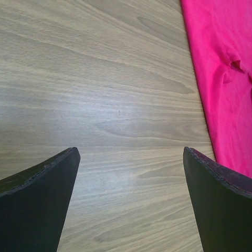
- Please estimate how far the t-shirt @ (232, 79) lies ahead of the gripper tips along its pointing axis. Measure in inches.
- Approximately 10.4 in.
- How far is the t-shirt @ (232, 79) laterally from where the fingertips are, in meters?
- Roughly 0.200 m to the right.
